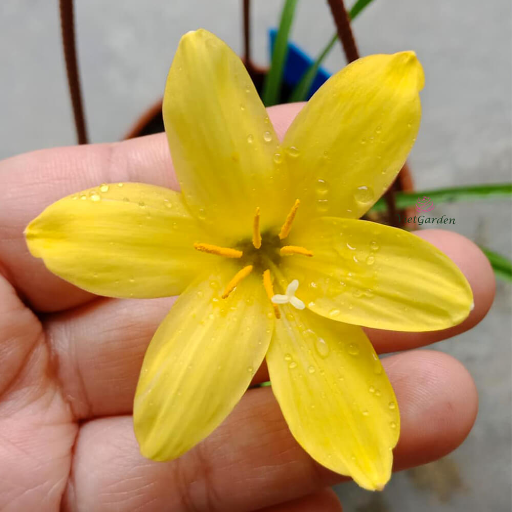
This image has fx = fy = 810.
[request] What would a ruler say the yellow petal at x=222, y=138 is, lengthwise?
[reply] 3.4 centimetres
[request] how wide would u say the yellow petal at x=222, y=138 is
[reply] 1.6 centimetres
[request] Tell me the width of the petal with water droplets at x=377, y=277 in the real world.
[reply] 1.6 centimetres
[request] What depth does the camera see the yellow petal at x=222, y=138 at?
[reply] 12.9 centimetres
